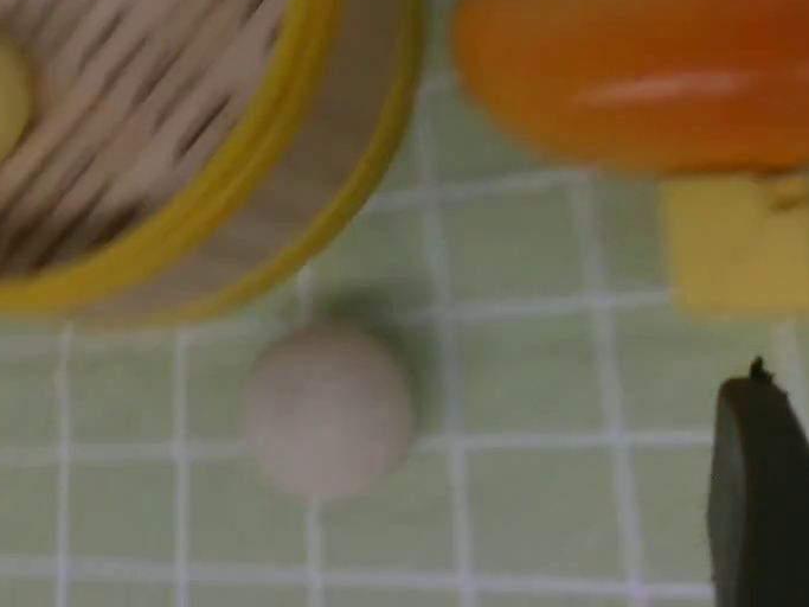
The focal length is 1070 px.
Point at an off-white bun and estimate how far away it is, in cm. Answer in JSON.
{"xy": [328, 385], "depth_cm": 31.6}
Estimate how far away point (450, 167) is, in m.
0.350
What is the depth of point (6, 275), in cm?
37.6
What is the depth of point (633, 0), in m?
0.278
